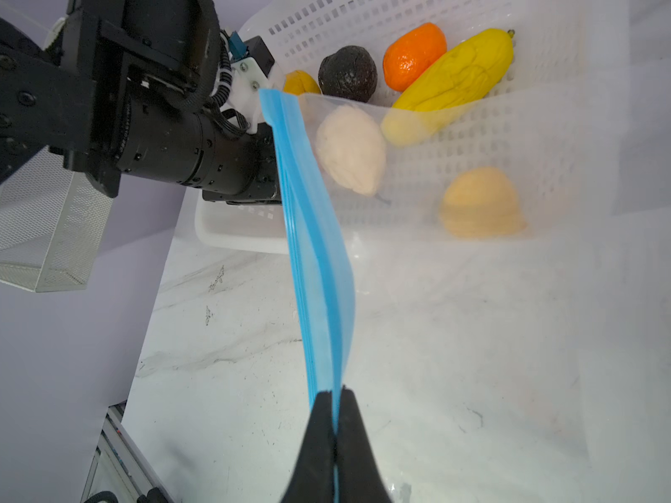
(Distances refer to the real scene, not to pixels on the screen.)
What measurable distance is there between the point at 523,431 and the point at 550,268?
11.6 cm

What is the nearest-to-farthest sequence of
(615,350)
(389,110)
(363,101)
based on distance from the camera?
(615,350), (389,110), (363,101)

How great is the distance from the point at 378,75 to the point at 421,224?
0.176 meters

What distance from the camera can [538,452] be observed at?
0.208 meters

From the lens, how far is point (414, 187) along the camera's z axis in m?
0.289

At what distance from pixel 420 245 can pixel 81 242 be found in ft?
1.420

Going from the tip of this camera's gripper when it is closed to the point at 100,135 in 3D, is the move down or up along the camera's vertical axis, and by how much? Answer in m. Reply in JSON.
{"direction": "up", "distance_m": 0.108}

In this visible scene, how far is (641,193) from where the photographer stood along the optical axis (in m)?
0.202

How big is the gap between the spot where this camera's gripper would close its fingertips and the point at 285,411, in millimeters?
274

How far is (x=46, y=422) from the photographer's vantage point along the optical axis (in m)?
0.484

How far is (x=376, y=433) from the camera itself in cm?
27.2

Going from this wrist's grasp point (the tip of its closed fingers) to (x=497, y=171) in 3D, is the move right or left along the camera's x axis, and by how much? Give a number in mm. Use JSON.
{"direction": "right", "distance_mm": 124}

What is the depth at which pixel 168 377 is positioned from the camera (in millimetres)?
470

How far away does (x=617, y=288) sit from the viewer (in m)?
0.200

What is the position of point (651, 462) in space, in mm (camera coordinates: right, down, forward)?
(194, 121, 179)

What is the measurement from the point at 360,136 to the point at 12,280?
0.443 meters

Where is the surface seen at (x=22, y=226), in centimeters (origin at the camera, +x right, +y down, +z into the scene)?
(-45.5, -3.4, 40.2)

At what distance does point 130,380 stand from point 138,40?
63.2 cm

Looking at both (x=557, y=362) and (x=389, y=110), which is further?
(x=389, y=110)

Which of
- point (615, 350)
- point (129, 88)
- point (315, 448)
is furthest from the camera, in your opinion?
point (615, 350)

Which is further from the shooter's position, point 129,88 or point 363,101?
point 363,101

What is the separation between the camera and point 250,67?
0.832 ft

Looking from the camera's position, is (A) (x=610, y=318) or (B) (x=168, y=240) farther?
(B) (x=168, y=240)

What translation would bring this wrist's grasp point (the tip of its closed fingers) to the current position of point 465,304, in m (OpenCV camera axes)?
(0.116, -0.005, 0.155)

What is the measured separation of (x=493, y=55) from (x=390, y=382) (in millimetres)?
281

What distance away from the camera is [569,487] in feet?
0.644

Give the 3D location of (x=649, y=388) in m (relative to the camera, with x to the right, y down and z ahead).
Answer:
(0.200, 0.082, 0.185)
